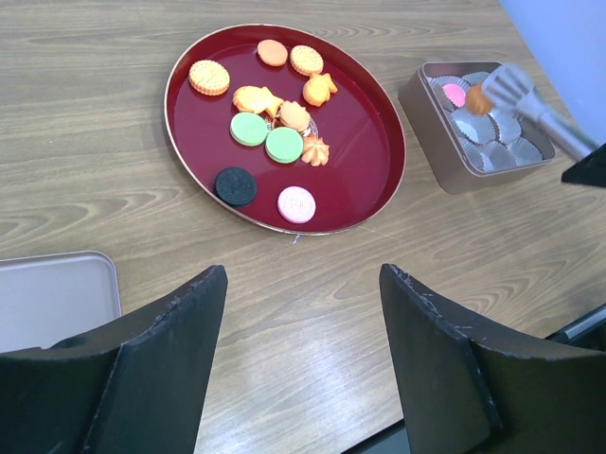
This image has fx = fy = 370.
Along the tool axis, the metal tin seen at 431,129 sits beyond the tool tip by 351 mm.
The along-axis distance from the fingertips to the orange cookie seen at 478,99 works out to 329 mm.
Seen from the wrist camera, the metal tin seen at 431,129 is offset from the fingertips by 176 mm right.
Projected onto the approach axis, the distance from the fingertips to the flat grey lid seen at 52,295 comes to 74 mm.
